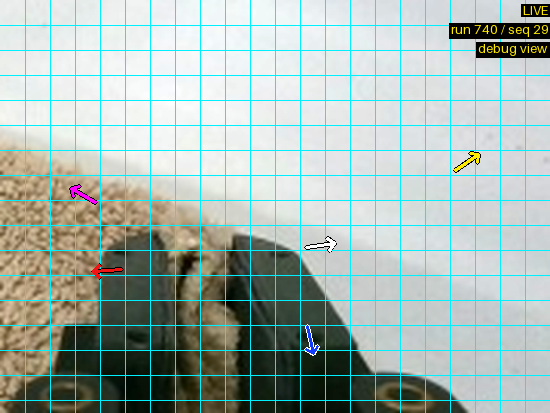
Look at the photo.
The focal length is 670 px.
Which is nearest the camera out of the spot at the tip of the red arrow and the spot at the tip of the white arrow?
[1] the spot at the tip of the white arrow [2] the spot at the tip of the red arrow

[2]

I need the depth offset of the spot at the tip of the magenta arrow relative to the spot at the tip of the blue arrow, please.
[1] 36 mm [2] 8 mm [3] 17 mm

[1]

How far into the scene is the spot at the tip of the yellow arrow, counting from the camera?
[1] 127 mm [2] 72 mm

[1]

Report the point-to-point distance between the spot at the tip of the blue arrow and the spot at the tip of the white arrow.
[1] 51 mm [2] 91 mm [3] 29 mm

[1]

